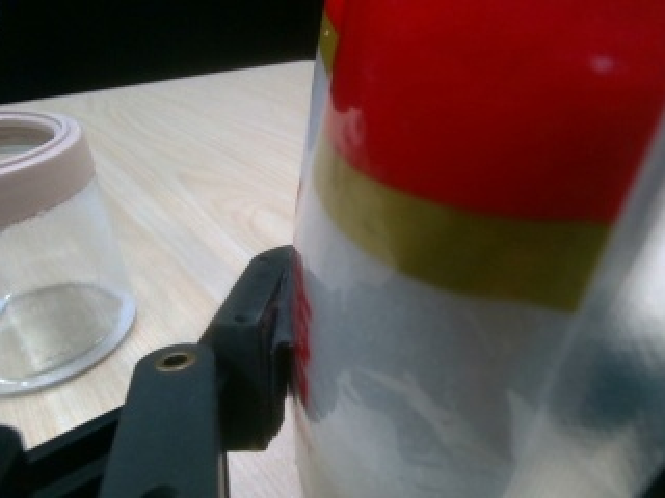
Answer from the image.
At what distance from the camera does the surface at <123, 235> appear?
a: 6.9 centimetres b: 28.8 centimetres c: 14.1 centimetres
b
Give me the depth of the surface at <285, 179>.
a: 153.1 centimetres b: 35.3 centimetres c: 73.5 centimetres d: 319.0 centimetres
b
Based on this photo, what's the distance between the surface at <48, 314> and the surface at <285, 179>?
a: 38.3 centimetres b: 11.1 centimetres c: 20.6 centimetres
c
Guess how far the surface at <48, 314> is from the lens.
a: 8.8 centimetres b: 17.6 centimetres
b
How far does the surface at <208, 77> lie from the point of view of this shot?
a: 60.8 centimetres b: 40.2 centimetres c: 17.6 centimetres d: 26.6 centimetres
a
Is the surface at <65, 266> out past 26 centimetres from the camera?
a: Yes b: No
b
